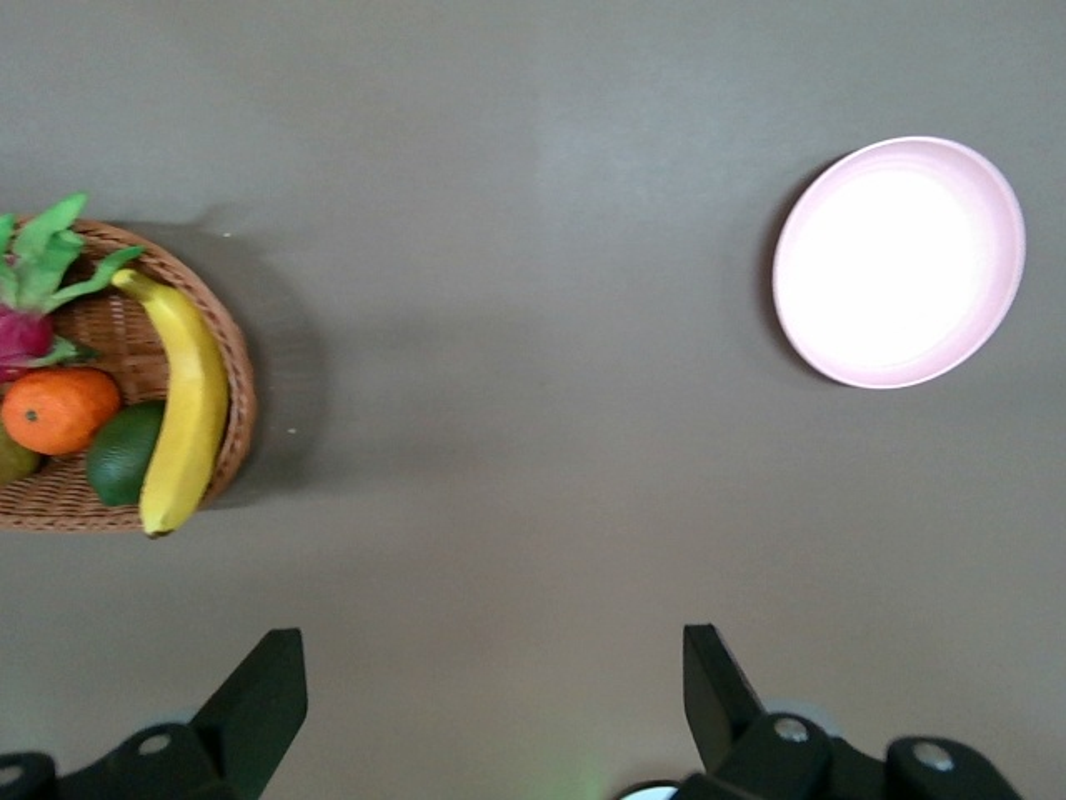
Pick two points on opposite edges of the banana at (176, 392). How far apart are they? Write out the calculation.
True span: about 17.0 cm
Edge pixels: (164, 285), (191, 512)
Span in the image = sqrt((191 - 164)^2 + (512 - 285)^2) = 229 px
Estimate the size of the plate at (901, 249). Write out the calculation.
True span: about 20.0 cm
Edge pixels: (775, 262), (1023, 262)
Span in the image = 1023 - 775 = 248 px
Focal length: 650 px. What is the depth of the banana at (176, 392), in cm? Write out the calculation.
Depth = focal length * true span / span in the image = 650 * 17.0 / 229 = 48.3 cm
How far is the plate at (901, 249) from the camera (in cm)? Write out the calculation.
Depth = focal length * true span / span in the image = 650 * 20.0 / 248 = 52.4 cm
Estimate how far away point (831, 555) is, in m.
0.60
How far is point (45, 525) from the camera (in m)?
0.52
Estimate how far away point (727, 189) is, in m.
0.52
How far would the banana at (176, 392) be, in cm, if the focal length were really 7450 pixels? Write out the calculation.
Depth = focal length * true span / span in the image = 7450 * 17.0 / 229 = 553.1 cm
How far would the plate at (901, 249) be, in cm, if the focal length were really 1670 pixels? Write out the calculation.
Depth = focal length * true span / span in the image = 1670 * 20.0 / 248 = 134.7 cm
